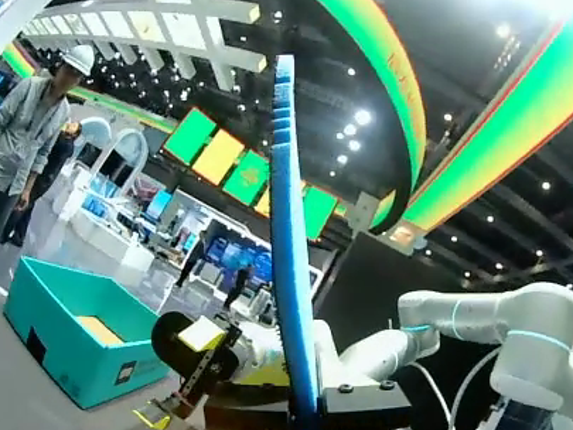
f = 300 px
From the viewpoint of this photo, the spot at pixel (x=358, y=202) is 7.47 meters away.
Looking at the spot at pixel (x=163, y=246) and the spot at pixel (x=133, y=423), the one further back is the spot at pixel (x=163, y=246).
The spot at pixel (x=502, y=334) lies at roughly 0.37 meters from the camera.
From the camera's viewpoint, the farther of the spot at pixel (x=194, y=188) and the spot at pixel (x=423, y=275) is the spot at pixel (x=194, y=188).
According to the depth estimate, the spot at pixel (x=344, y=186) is 7.59 meters from the camera.
